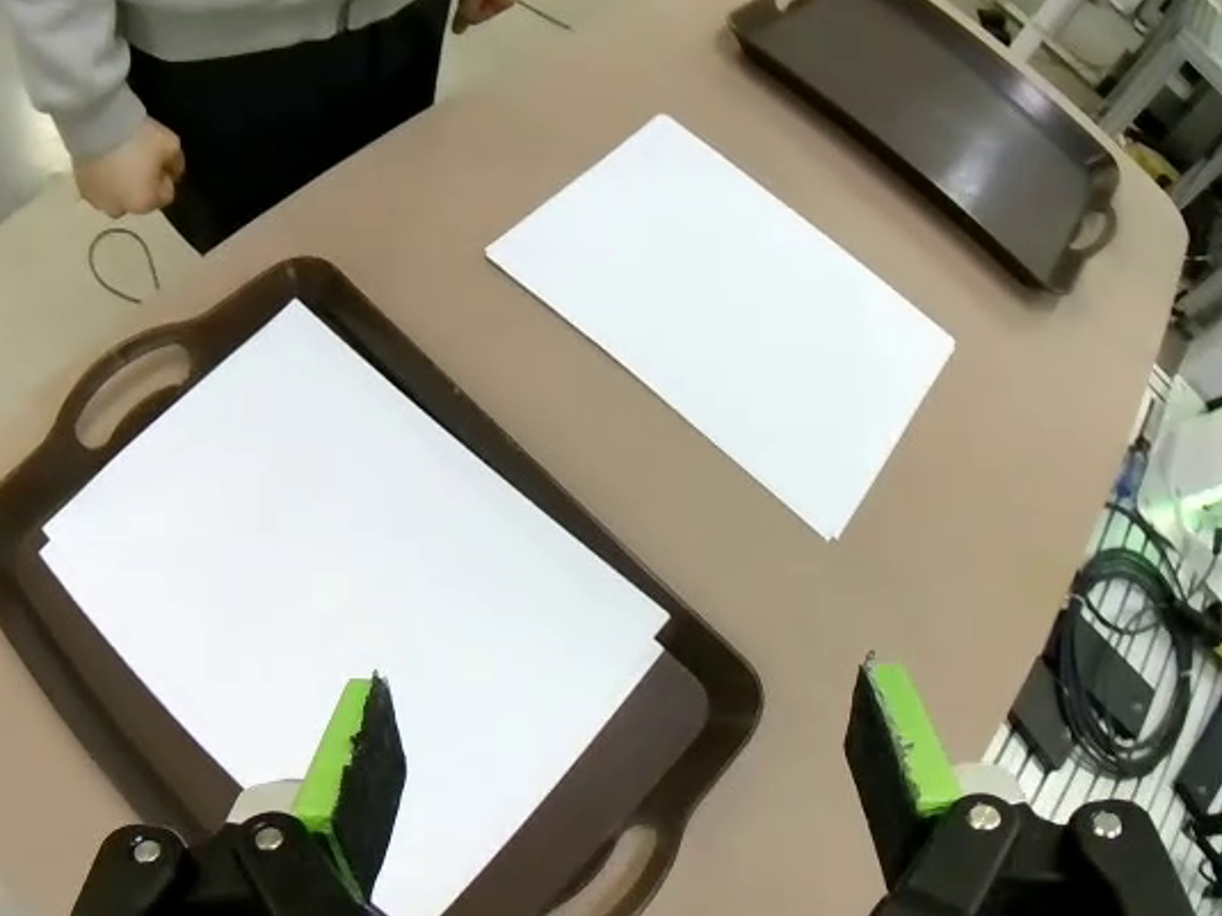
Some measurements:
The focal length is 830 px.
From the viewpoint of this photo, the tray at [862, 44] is 738 millimeters away.
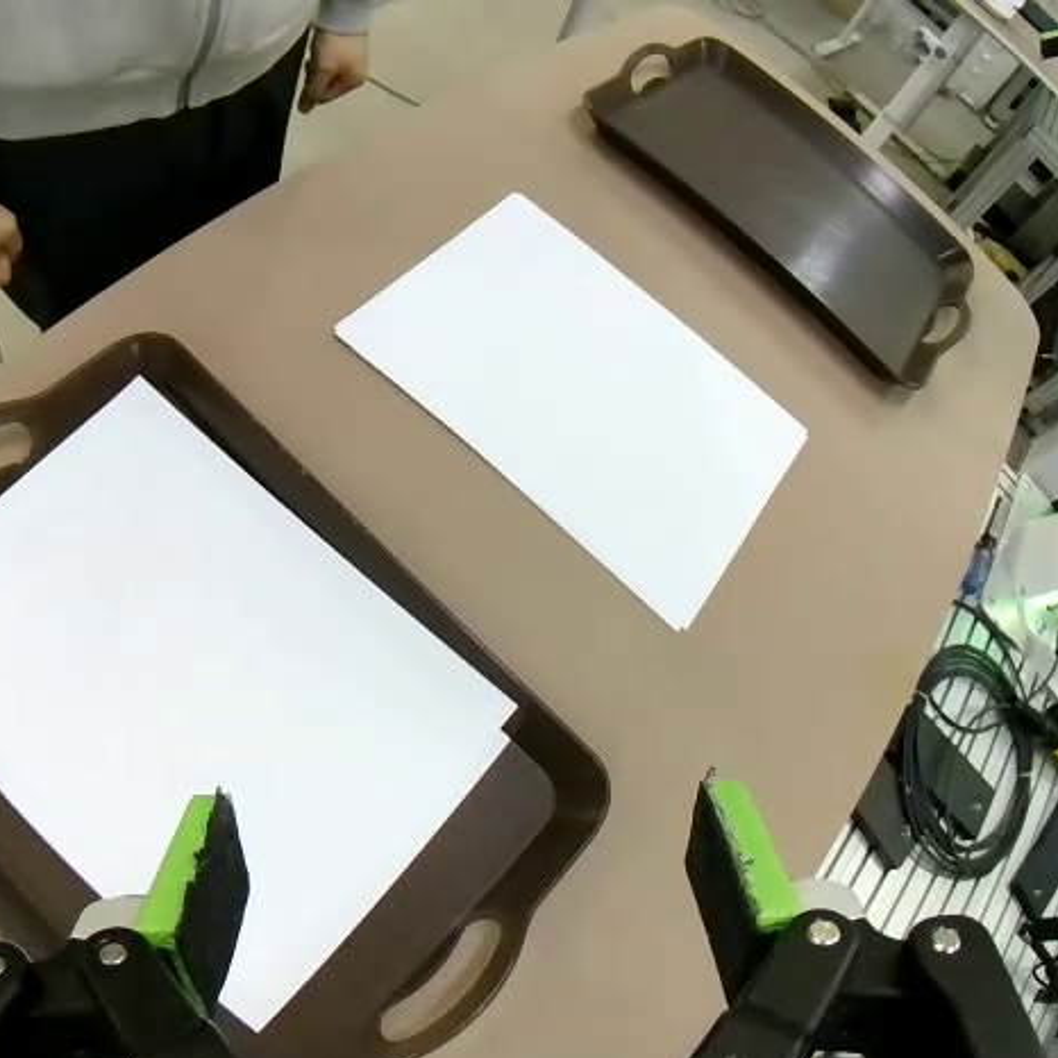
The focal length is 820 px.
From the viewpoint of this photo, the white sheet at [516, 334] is 554 millimeters away.
